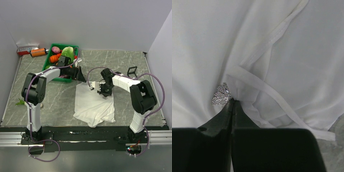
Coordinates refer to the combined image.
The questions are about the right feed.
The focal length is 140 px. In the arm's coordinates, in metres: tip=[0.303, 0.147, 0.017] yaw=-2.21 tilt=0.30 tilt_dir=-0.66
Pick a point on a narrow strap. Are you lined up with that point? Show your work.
Narrow strap: at (264, 90)
Going straight down, the gripper lands at: (233, 99)
Error right in the image ≈ 0.032 m
Error up in the image ≈ 0.012 m
Image right, in the arm's axes = (cos(yaw), sin(yaw)) = (cos(-2.21), sin(-2.21)) = (-0.597, -0.803)
Image up, in the arm's axes = (-sin(yaw), cos(yaw)) = (0.803, -0.597)
Move = error right × image right + error up × image up = 0.032 × (-0.597, -0.803) + 0.012 × (0.803, -0.597) = (-0.009, -0.033) m
Goal = tip + move = (0.303, 0.147) + (-0.009, -0.033) = (0.294, 0.114) m
Distance to move = √((-0.009)² + (-0.033)²) = 0.034 m
Lined up (within 0.02 m)? 0.034 ≥ 0.02, so no
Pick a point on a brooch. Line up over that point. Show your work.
Brooch: at (221, 96)
Going straight down, the gripper lands at: (233, 99)
Error right in the image ≈ -0.012 m
Error up in the image ≈ 0.006 m
Image right, in the arm's axes = (cos(yaw), sin(yaw)) = (cos(-2.21), sin(-2.21)) = (-0.597, -0.803)
Image up, in the arm's axes = (-sin(yaw), cos(yaw)) = (0.803, -0.597)
Move = error right × image right + error up × image up = -0.012 × (-0.597, -0.803) + 0.006 × (0.803, -0.597) = (0.012, 0.006) m
Goal = tip + move = (0.303, 0.147) + (0.012, 0.006) = (0.315, 0.153) m
Distance to move = √(0.012² + 0.006²) = 0.013 m
Already lined up (within 0.02 m)? 0.013 < 0.02, so yes
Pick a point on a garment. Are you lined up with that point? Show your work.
Garment: at (175, 53)
Going straight down, the gripper lands at: (233, 99)
Error right in the image ≈ -0.051 m
Error up in the image ≈ 0.052 m
Image right, in the arm's axes = (cos(yaw), sin(yaw)) = (cos(-2.21), sin(-2.21)) = (-0.597, -0.803)
Image up, in the arm's axes = (-sin(yaw), cos(yaw)) = (0.803, -0.597)
Move = error right × image right + error up × image up = -0.051 × (-0.597, -0.803) + 0.052 × (0.803, -0.597) = (0.072, 0.010) m
Goal = tip + move = (0.303, 0.147) + (0.072, 0.010) = (0.375, 0.157) m
Distance to move = √(0.072² + 0.010²) = 0.073 m
Lined up (within 0.02 m)? 0.073 ≥ 0.02, so no
